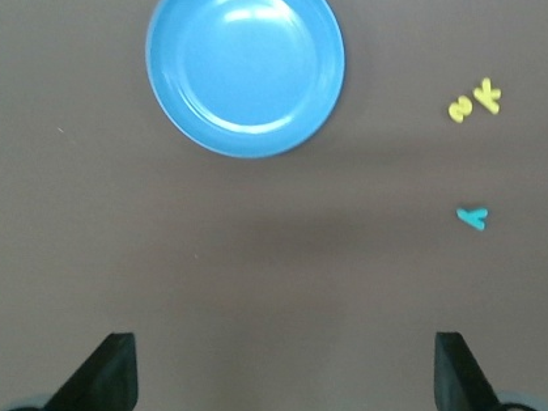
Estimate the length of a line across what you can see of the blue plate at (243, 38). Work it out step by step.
True size ≈ 19.6 cm
Edges: (147, 56), (343, 56)
Size in pixels = 343 − 147 = 196 px
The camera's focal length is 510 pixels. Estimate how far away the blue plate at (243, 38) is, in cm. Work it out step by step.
Depth = focal length × true size / size in pixels = 510 × 19.6 / 196 = 51.0 cm
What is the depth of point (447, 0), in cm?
51.3
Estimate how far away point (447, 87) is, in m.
0.533
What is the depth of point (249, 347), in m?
0.605
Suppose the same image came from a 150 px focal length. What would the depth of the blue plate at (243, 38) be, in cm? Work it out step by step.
Depth = focal length × true size / size in pixels = 150 × 19.6 / 196 = 15.0 cm
